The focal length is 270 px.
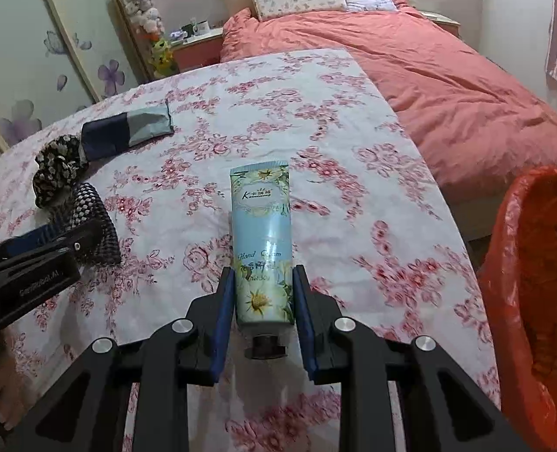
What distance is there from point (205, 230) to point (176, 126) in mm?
152

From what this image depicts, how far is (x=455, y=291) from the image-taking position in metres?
0.124

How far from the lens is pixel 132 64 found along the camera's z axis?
5.553 feet

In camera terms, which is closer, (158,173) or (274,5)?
(158,173)

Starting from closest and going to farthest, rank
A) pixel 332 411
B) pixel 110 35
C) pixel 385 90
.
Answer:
1. pixel 332 411
2. pixel 385 90
3. pixel 110 35

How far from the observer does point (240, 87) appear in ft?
0.951

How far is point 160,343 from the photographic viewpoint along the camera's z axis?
0.066 metres

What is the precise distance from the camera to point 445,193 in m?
0.514

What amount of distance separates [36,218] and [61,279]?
18.6 cm

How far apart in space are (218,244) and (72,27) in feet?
6.103

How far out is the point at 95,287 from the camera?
0.155 metres

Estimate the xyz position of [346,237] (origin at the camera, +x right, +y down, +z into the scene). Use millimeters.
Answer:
(40, 7, 155)

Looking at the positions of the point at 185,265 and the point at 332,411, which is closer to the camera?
the point at 332,411

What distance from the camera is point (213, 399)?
0.364 ft

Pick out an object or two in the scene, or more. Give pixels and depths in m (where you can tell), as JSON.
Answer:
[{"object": "orange-lined bin", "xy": [552, 300]}, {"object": "hand cream tube", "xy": [263, 230], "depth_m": 0.122}, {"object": "bed", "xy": [417, 69], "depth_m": 0.814}, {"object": "counter", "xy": [351, 169], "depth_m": 0.186}]

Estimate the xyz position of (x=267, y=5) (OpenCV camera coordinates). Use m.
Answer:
(-0.057, -1.534, 1.399)

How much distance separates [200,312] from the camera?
87 millimetres
